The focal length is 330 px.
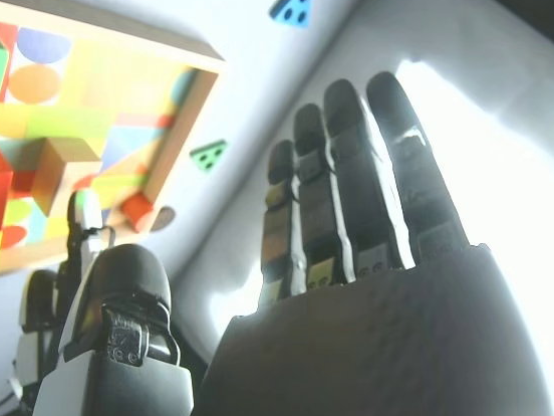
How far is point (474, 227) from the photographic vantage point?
496 mm

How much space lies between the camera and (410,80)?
514mm

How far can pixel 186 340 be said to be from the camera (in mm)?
758

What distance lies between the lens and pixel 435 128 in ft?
1.681
